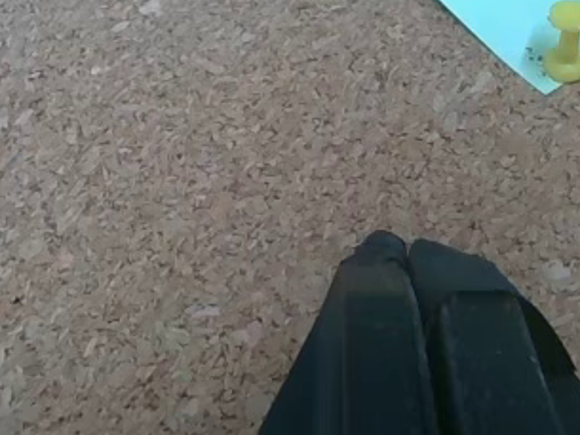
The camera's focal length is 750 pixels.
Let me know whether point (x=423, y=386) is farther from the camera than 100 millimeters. No.
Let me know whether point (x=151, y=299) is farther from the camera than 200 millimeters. No.
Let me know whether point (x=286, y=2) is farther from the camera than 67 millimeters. Yes.
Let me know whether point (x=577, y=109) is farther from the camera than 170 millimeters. No.
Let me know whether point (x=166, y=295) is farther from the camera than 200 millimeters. No.
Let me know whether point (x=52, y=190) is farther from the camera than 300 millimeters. No.
